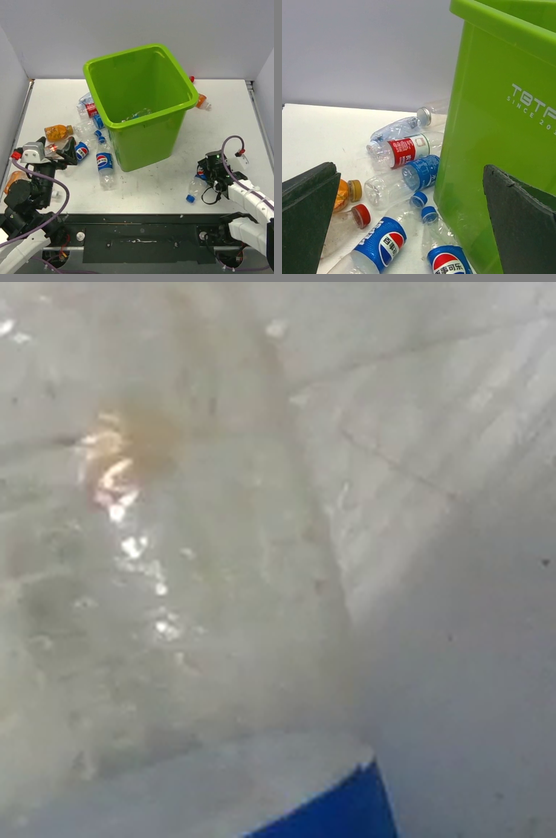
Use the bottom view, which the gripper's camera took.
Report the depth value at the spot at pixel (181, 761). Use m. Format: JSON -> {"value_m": 0.118}
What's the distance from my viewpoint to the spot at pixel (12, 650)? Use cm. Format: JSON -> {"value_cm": 11.7}
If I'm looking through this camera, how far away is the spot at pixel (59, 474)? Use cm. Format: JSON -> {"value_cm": 12.0}
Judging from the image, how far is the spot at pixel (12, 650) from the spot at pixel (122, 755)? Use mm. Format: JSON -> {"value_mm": 14}
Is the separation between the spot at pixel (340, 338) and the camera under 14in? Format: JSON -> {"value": true}
